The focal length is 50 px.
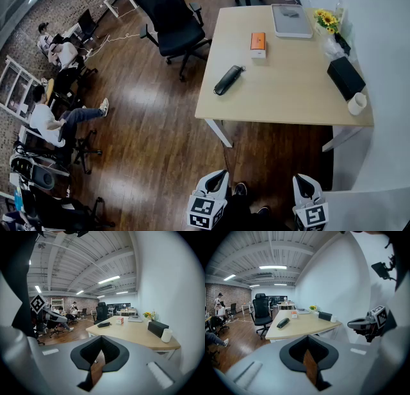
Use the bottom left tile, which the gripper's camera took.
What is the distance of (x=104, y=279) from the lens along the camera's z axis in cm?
303.4

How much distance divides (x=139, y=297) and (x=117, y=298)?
287.1 centimetres

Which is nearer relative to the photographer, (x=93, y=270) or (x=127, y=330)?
(x=127, y=330)

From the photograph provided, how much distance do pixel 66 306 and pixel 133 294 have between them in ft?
23.281

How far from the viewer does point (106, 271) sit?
215.5cm

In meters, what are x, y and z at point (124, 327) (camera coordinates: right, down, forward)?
(0.285, 0.201, 0.596)

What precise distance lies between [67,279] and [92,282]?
5.848 feet

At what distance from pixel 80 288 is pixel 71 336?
14.114 ft

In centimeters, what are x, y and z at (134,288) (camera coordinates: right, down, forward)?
(348.0, -263.7, 444.1)

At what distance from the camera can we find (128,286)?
3.791 metres

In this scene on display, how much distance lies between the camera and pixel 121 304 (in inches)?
217.28

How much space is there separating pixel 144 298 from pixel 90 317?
441.7cm

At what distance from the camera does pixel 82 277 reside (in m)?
2.090

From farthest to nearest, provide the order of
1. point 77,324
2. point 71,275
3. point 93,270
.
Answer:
point 77,324
point 71,275
point 93,270

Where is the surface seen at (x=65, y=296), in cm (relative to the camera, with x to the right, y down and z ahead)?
(-362.1, -157.1, 395.7)

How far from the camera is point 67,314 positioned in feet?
8.495

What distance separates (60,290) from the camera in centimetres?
352.4

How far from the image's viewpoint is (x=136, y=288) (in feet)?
11.901

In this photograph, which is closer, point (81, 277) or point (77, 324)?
point (81, 277)

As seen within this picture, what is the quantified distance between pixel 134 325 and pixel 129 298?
212.54 inches

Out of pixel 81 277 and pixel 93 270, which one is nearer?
pixel 93 270

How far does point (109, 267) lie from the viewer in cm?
191.0

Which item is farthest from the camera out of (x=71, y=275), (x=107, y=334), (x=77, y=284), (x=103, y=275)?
(x=77, y=284)
